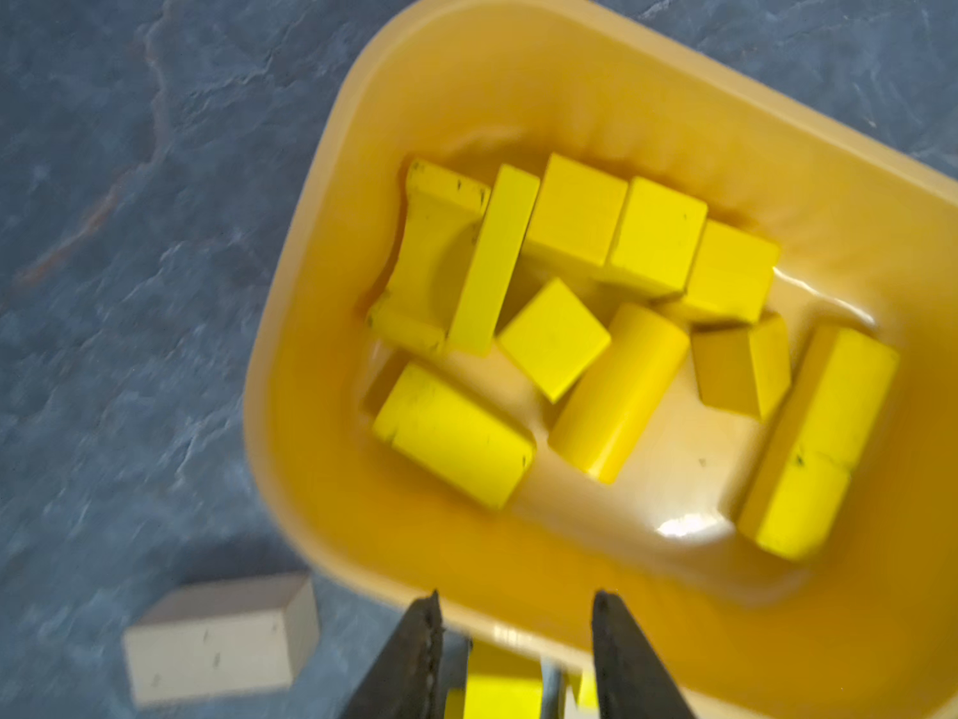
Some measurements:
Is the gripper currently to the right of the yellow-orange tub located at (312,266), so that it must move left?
Yes.
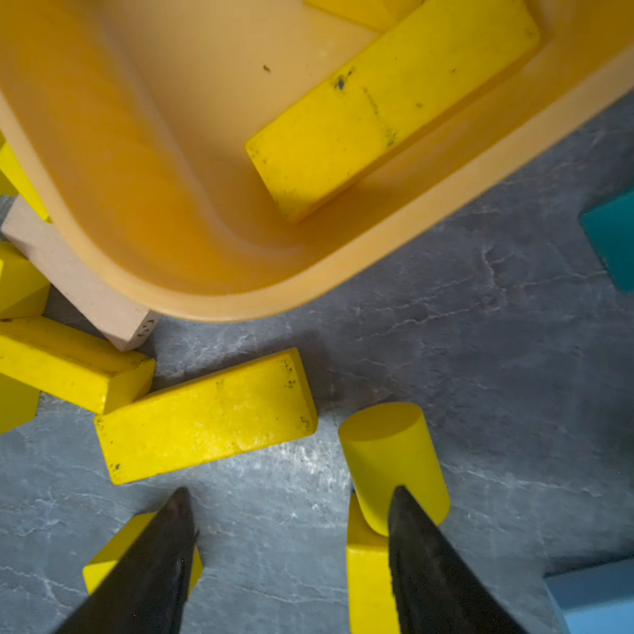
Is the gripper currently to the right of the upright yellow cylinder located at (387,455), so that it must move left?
No.
